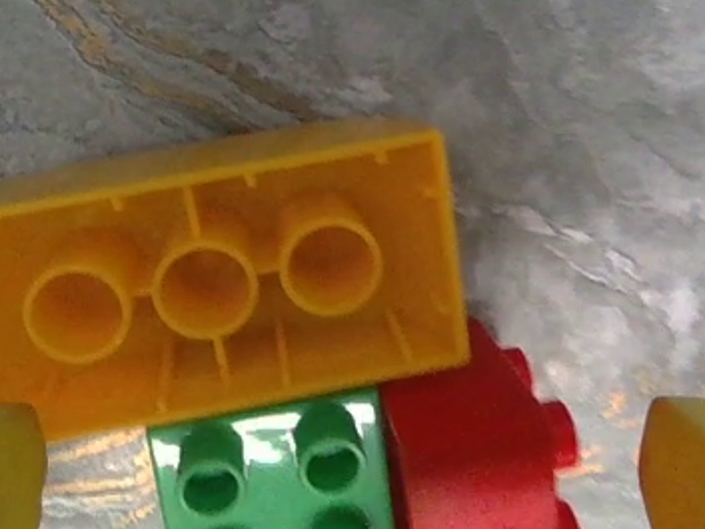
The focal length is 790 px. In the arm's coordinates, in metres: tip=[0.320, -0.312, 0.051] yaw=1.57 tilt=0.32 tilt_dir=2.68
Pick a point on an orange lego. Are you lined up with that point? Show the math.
Orange lego: at (240, 272)
Going straight down, the gripper lands at: (328, 406)
Offset right in the image ≈ -0.011 m
Offset up in the image ≈ 0.018 m
Image right, in the arm's axes = (cos(yaw), sin(yaw)) = (cos(1.57), sin(1.57)) = (0.001, 1.000)
Image up, in the arm's axes = (-sin(yaw), cos(yaw)) = (-1.000, 0.001)
Move = offset right × image right + offset up × image up = -0.011 × (0.001, 1.000) + 0.018 × (-1.000, 0.001) = (-0.018, -0.011) m
New position = tip + move = (0.320, -0.312) + (-0.018, -0.011) = (0.302, -0.323) m
Distance to move = √((-0.018)² + (-0.011)²) = 0.021 m
Lined up (within 0.02 m)? 0.021 ≥ 0.02, so no
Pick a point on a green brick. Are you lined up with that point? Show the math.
Green brick: at (274, 492)
Going straight down, the gripper lands at: (328, 406)
Offset right in the image ≈ -0.007 m
Offset up in the image ≈ -0.013 m
Image right, in the arm's axes = (cos(yaw), sin(yaw)) = (cos(1.57), sin(1.57)) = (0.001, 1.000)
Image up, in the arm's axes = (-sin(yaw), cos(yaw)) = (-1.000, 0.001)
Move = offset right × image right + offset up × image up = -0.007 × (0.001, 1.000) + (-0.013) × (-1.000, 0.001) = (0.013, -0.007) m
New position = tip + move = (0.320, -0.312) + (0.013, -0.007) = (0.333, -0.319) m
Distance to move = √(0.013² + (-0.007)²) = 0.015 m
Lined up (within 0.02 m)? 0.015 < 0.02, so yes
